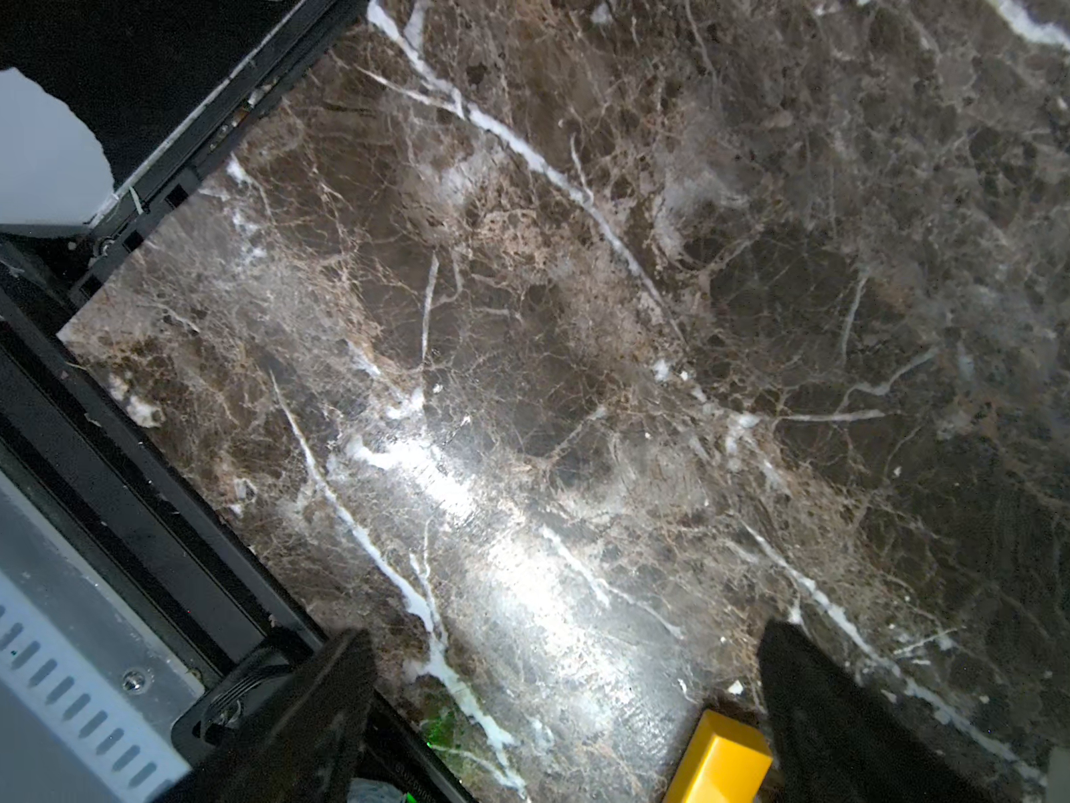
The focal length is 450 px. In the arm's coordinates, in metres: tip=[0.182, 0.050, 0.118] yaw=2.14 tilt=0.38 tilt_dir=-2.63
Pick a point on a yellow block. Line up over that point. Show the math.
Yellow block: pixel (724, 765)
Where the gripper would land: (555, 487)
Error right in the picture ≈ 0.073 m
Error up in the picture ≈ -0.113 m
Picture right, in the arm's axes = (cos(yaw), sin(yaw)) = (cos(2.14), sin(2.14)) = (-0.539, 0.842)
Picture up, in the arm's axes = (-sin(yaw), cos(yaw)) = (-0.842, -0.539)
Move = error right × picture right + error up × picture up = 0.073 × (-0.539, 0.842) + (-0.113) × (-0.842, -0.539) = (0.056, 0.122) m
Target = tip + move = (0.182, 0.050) + (0.056, 0.122) = (0.238, 0.172) m
Distance to move = √(0.056² + 0.122²) = 0.134 m
Lined up before the move (within 0.02 m)? 0.134 ≥ 0.02, so no
